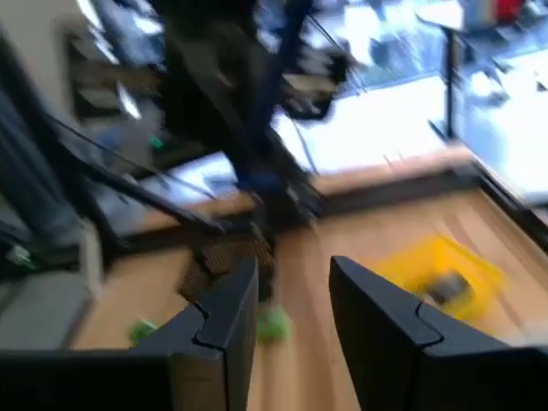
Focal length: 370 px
1. Which of the spot at pixel column 384, row 381 or the spot at pixel column 381, row 55 is the shorter distance from the camera?
the spot at pixel column 384, row 381
2. Tell me which of the spot at pixel column 362, row 247 and the spot at pixel column 414, row 105 sits nearer to the lens.
the spot at pixel column 362, row 247
3. Who's farther from the camera here, the spot at pixel column 401, row 31 or the spot at pixel column 325, row 373?
the spot at pixel column 401, row 31
4. What is the distance between the spot at pixel column 384, row 381 and the spot at pixel column 325, row 373, measured point to point? No need to be exact.
41 centimeters
5. Could you estimate how far the spot at pixel column 160, row 224 is from the camera? No need to be exact.
82 centimeters
6. The spot at pixel column 414, row 105 and the spot at pixel column 160, row 224: distance? No need to be exact.
293 centimeters
